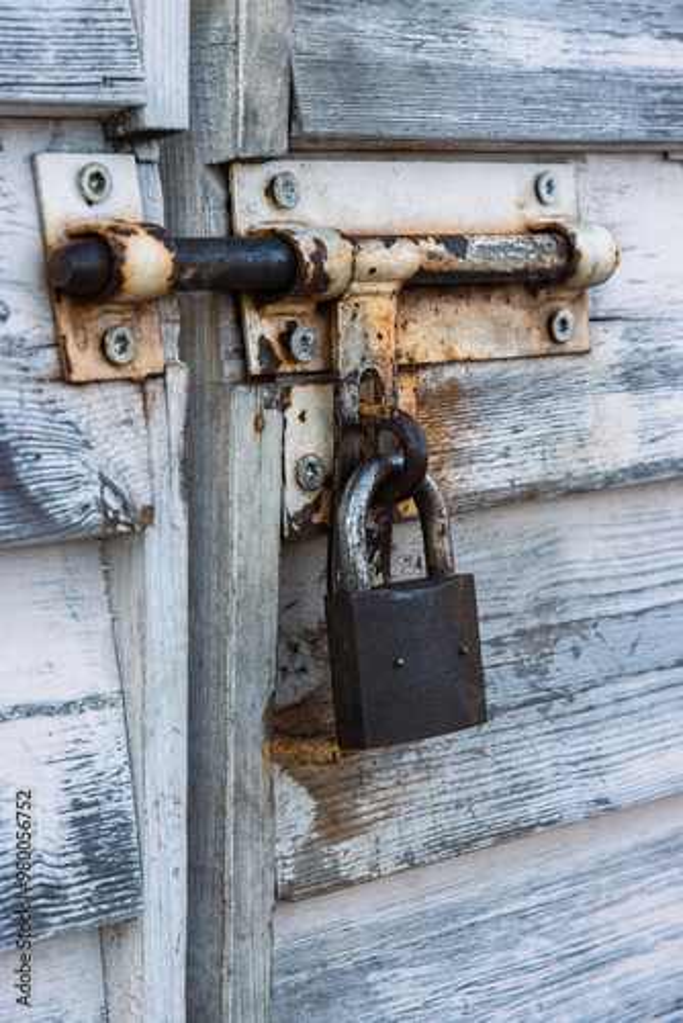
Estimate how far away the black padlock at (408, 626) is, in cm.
82.6
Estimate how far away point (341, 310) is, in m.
0.849
